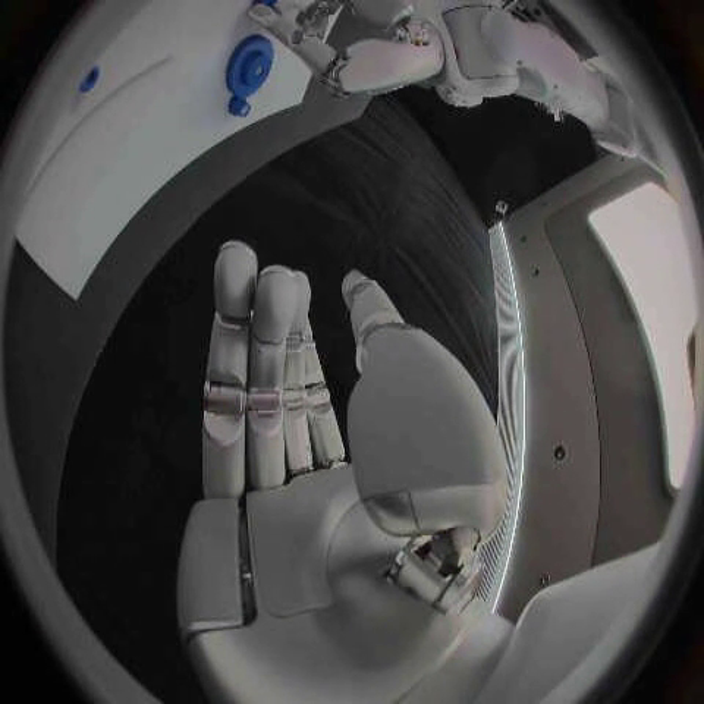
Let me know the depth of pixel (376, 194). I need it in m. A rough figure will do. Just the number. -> 0.95
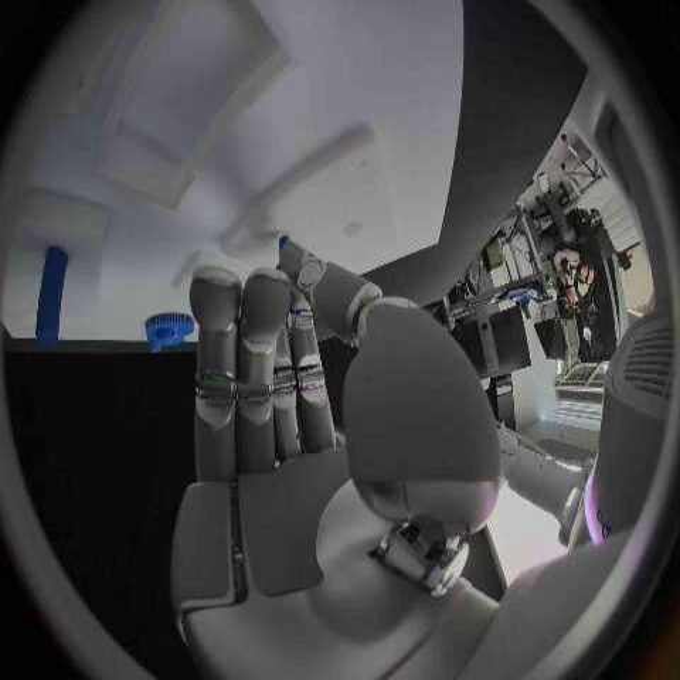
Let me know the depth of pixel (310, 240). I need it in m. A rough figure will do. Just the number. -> 0.14
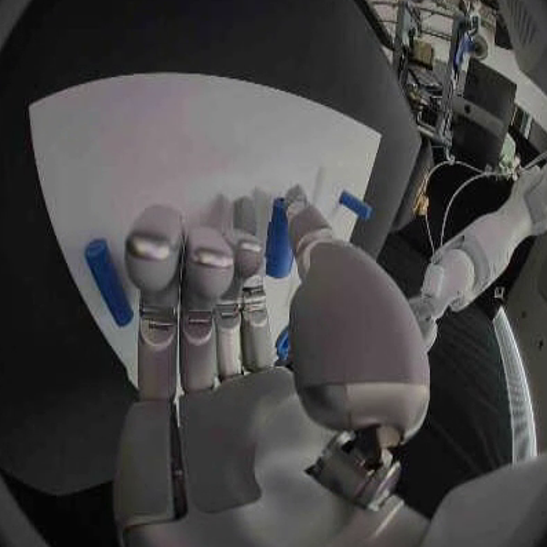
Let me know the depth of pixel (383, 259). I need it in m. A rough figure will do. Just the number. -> 1.72
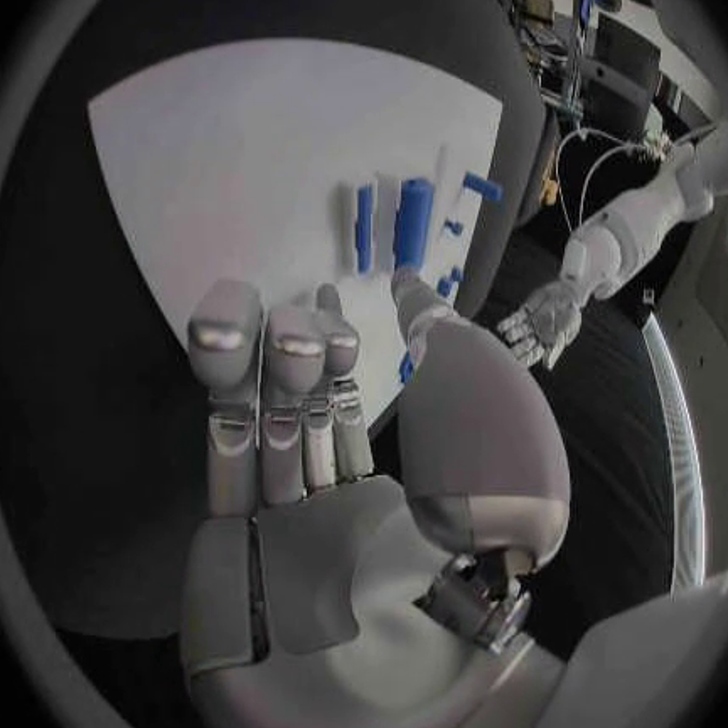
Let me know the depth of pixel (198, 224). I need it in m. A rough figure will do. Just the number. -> 0.08
